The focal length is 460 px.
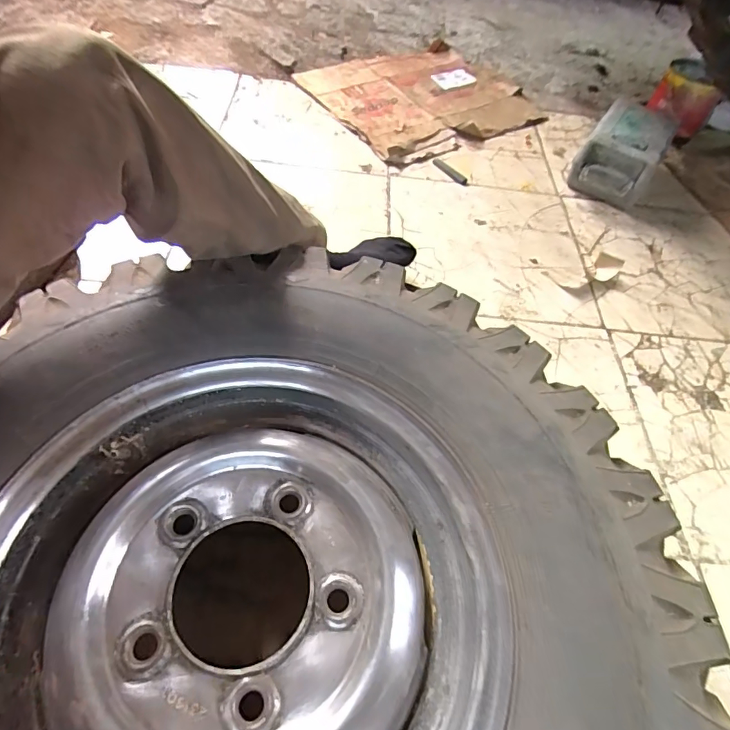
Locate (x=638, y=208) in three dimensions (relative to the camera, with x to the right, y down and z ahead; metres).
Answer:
(0.558, -0.320, 0.943)

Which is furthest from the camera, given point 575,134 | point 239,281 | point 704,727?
point 575,134

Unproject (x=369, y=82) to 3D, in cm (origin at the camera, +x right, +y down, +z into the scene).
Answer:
(1.2, -68.8, 112.3)

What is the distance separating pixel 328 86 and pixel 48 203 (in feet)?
3.210

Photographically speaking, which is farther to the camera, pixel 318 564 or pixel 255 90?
pixel 255 90

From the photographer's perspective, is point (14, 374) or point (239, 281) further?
point (239, 281)

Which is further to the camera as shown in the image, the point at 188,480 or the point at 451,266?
the point at 451,266

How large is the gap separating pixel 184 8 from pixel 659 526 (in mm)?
1623

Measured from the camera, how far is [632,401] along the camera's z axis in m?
0.723

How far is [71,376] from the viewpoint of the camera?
1.454 ft

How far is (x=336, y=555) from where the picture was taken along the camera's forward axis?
41.9cm

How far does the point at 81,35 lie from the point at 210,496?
0.386 m

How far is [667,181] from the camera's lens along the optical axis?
1005 millimetres

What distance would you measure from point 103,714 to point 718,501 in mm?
744

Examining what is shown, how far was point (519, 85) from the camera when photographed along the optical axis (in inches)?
44.55

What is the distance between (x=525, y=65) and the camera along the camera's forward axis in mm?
1155

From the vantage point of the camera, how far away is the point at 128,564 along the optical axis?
15.75 inches

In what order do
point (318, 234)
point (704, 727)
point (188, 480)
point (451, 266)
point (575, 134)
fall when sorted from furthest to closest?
1. point (575, 134)
2. point (451, 266)
3. point (318, 234)
4. point (188, 480)
5. point (704, 727)

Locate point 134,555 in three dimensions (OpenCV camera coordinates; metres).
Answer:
(-0.202, 0.167, 0.405)

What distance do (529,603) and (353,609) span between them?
0.476 ft

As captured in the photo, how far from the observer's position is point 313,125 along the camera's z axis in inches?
42.30

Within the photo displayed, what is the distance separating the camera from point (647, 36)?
128.5cm
